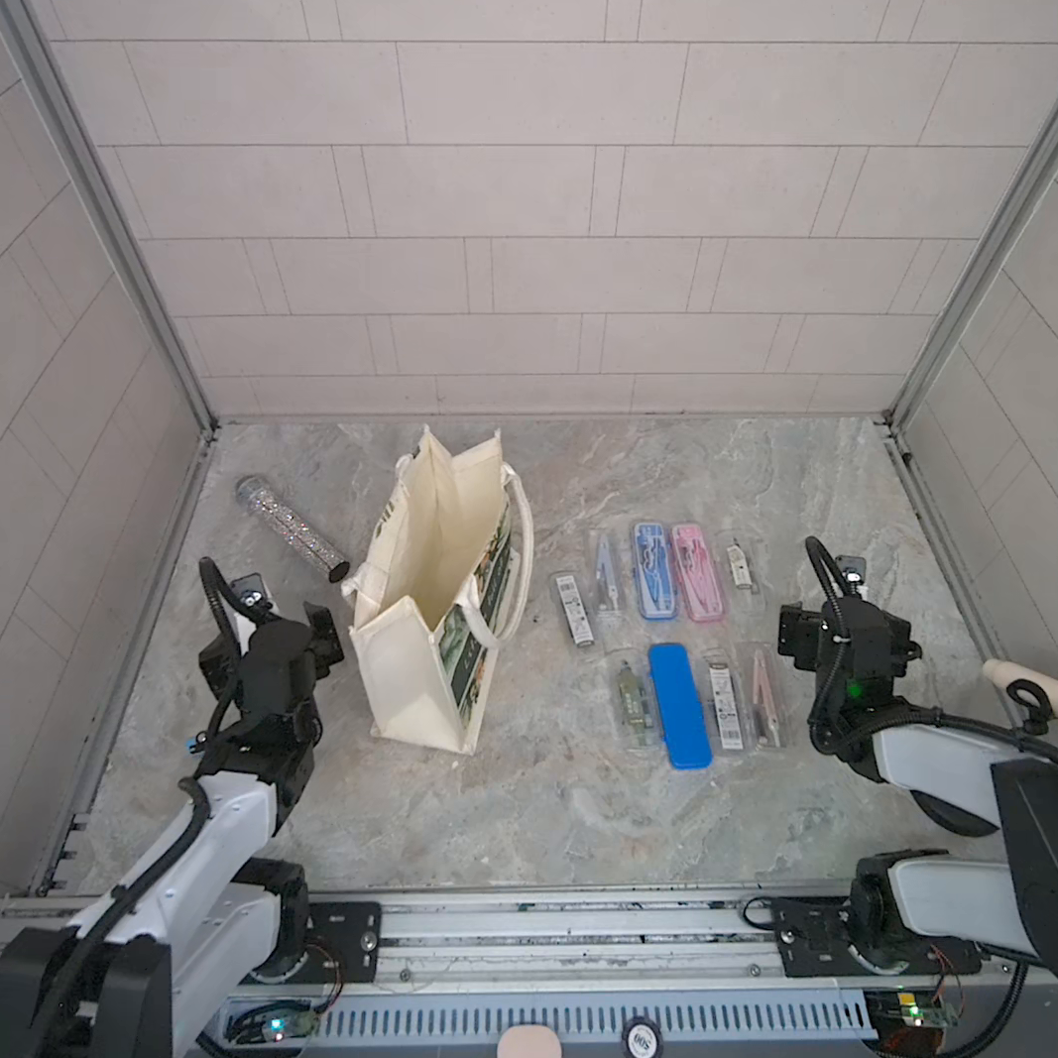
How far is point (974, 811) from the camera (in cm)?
54.3
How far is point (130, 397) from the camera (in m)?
1.01
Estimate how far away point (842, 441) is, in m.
1.18
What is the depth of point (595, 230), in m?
0.99
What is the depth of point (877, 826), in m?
0.81
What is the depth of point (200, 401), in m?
1.19
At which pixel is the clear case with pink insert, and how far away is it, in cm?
(766, 718), 87.8 cm
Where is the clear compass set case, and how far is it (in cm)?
(739, 568), 100.6 cm
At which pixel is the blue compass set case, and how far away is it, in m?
(655, 578), 1.005 m
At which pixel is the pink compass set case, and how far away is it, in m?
(702, 594), 0.987 m
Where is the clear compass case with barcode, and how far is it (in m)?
(726, 683), 0.899 m
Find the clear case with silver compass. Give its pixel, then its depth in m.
(611, 564), 1.016 m
